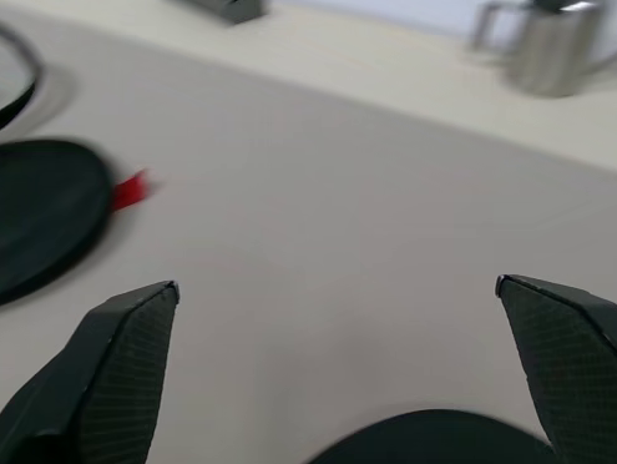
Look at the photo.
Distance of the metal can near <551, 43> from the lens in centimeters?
46.1 cm.

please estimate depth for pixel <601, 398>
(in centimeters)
7.1 cm.

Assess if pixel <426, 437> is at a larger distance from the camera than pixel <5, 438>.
Yes.

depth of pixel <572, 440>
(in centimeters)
7.8 cm.

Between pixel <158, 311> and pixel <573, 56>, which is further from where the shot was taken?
Pixel <573, 56>.

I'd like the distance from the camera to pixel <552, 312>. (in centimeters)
8.5 cm.

